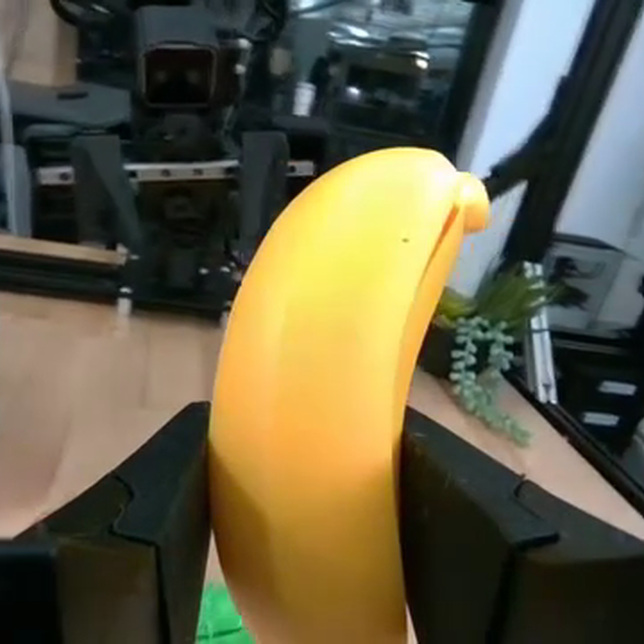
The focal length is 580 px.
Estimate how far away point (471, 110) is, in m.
3.18
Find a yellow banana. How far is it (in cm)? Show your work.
Location: (342, 285)
Edges: (219, 372), (403, 408)
Apparent size = √((403 - 219)² + (408 - 372)²) = 187 px
Actual size ≈ 2.8 cm
Depth = focal length × actual size / apparent size = 580 × 2.8 / 187 = 8.7 cm
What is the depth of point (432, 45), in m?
3.26
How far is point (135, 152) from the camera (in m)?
0.36
